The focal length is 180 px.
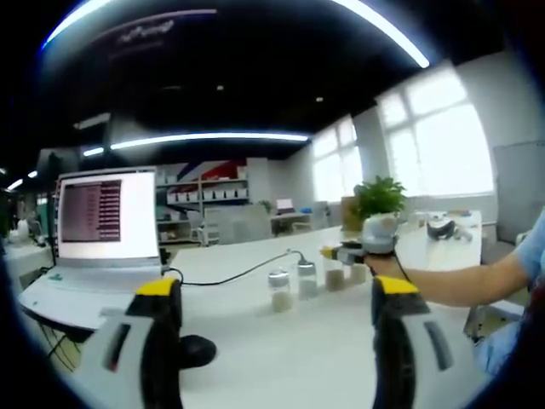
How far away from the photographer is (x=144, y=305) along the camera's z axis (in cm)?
6.1

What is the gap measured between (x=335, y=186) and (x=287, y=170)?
2.372 meters

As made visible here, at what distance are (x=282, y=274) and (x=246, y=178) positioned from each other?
204.08 inches

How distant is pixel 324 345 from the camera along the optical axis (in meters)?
0.222

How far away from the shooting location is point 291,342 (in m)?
0.244

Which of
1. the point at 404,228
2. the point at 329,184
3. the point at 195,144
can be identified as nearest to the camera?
the point at 404,228

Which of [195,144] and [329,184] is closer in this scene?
[329,184]

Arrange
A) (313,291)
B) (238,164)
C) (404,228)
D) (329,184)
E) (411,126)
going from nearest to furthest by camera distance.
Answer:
(313,291), (404,228), (411,126), (329,184), (238,164)

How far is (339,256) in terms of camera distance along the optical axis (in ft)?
1.214

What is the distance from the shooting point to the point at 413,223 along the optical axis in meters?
0.985

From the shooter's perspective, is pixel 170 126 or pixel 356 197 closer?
pixel 356 197

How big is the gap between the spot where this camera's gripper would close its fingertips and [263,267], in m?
0.588

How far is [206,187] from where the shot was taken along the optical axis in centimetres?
497.0

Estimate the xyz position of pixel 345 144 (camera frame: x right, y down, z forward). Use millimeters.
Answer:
(1430, -1209, 3406)

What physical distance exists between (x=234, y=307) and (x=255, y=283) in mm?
150

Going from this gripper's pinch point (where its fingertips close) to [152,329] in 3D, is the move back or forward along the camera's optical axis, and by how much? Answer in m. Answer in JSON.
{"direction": "back", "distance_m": 0.077}

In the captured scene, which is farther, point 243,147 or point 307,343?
point 243,147

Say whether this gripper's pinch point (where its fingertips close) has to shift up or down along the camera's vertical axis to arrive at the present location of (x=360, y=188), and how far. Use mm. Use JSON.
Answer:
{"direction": "up", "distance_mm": 138}

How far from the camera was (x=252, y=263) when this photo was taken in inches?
28.51

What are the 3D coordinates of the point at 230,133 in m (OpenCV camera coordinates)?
(-1.074, -1.570, 3.757)

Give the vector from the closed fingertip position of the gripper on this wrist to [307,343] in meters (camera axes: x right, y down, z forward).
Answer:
(0.056, 0.197, 0.110)

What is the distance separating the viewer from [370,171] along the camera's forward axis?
2798 mm

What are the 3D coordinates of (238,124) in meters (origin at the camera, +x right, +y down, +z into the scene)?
(-0.861, -1.728, 3.656)

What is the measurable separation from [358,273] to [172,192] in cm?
539.7

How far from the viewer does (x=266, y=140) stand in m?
5.102

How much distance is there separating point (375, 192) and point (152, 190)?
1.118 meters

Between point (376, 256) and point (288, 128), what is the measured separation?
14.007ft
